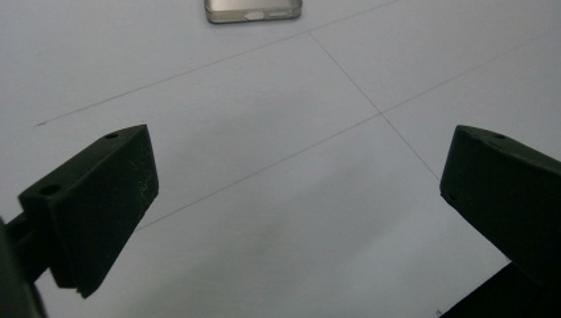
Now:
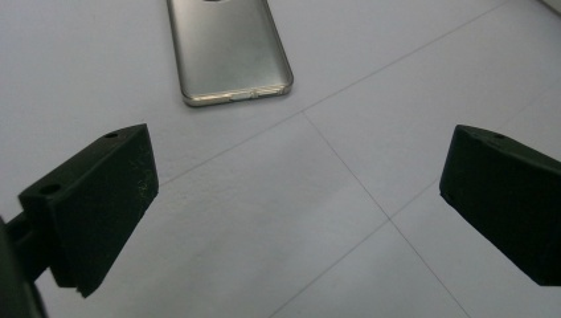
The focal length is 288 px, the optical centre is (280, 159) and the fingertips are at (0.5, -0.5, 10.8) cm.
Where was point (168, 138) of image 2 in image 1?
[193, 49]
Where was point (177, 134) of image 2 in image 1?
[199, 42]
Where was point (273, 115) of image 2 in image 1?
[283, 34]
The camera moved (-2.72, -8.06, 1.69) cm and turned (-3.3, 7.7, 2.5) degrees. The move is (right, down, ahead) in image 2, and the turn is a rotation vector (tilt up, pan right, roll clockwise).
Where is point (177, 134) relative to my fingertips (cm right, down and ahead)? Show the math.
Same point in image 1: (199, 42)
Lens distortion: small
With the camera's turn undone = (199, 42) rotated by (3.3, -7.7, -2.5) degrees = (147, 20)
Shift in y = 20 - 134 = -114 px
Pixels from centre = 20 - 159 = -139 px
Depth = (focal length × move down - pixels from centre × move ahead) / shift = (288 × (-8.06) - (-139) × 1.69) / (-114) = (-2321.28 - (-234.91)) / (-114) = -2086.37 / (-114) = 18.3 cm
Right of the camera = (x - centre x) × depth / focal length = (177 - 280) × 18.3 / 288 = -6.5 cm
Down from the camera = (y - centre y) × depth / focal length = (134 - 159) × 18.3 / 288 = -1.6 cm
From the fingertips = (right, down, depth) - fingertips = (-6.5, -1.6, 18.3) - (0.5, -0.5, 10.8) = (-7.0, -1.1, 7.5) cm
If I closed now, would that point be between the fingertips? no
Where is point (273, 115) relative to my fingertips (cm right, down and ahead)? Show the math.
Same point in image 1: (283, 34)
Lens distortion: small
With the camera's turn undone = (283, 34) rotated by (3.3, -7.7, -2.5) degrees = (238, 13)
Shift in y = 13 - 115 = -102 px
Pixels from centre = 13 - 159 = -146 px
Depth = (focal length × move down - pixels from centre × move ahead) / shift = (288 × (-8.06) - (-146) × 1.69) / (-102) = (-2321.28 - (-246.74)) / (-102) = -2074.54 / (-102) = 20.3 cm
Right of the camera = (x - centre x) × depth / focal length = (273 - 280) × 20.3 / 288 = -0.5 cm
Down from the camera = (y - centre y) × depth / focal length = (115 - 159) × 20.3 / 288 = -3.1 cm
From the fingertips = (right, down, depth) - fingertips = (-0.5, -3.1, 20.3) - (0.5, -0.5, 10.8) = (-1.0, -2.6, 9.5) cm
If I closed now, would that point be between the fingertips? no
